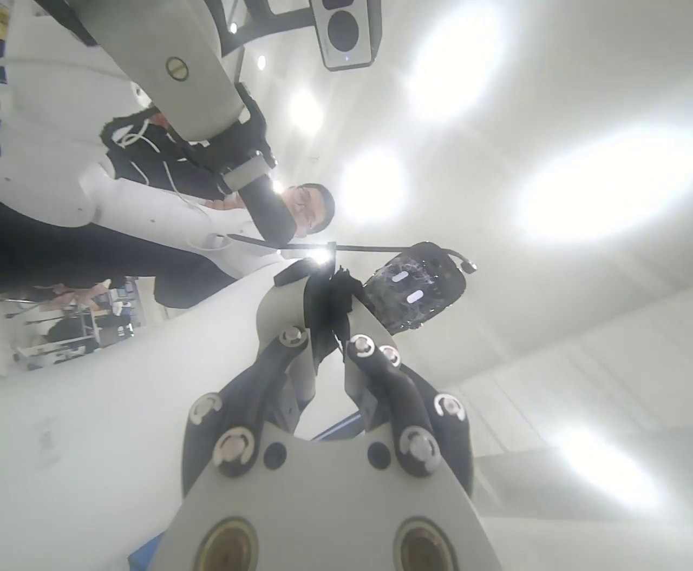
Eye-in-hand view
How far is point column 302, row 559 from me, looking through this camera?
approx. 0.04 m
If you stretched a string from point column 498, row 117 straight to point column 610, row 353, how long would it be?
approx. 3.65 m
Depth estimate for point column 610, row 353, please.
approx. 3.30 m
Depth-wise, point column 268, row 90 or point column 559, row 324: which comes first?
point column 559, row 324
how far away is point column 455, row 92 from the camera in this shot
approx. 3.57 m
What's farther from the viewpoint: point column 128, row 429 or point column 498, row 117?
point column 498, row 117
